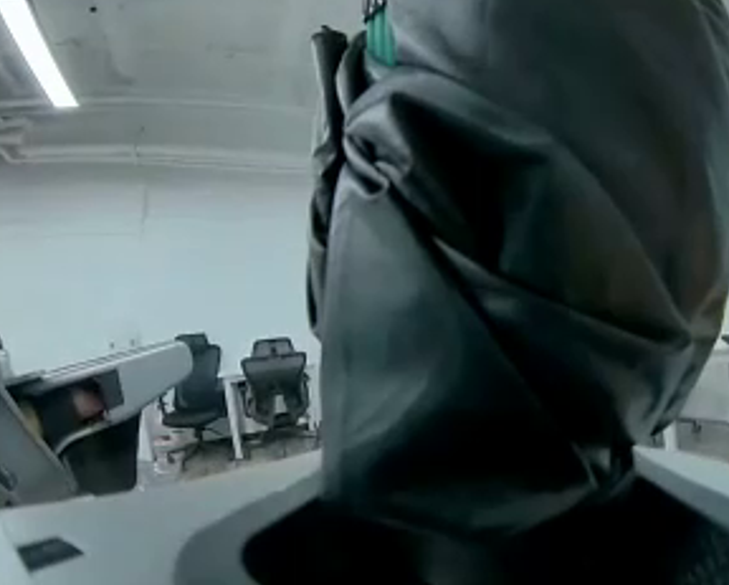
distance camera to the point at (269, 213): 439 cm
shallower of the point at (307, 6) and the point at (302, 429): the point at (307, 6)
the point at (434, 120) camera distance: 7 cm
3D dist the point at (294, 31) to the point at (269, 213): 194 cm
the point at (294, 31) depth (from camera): 339 cm
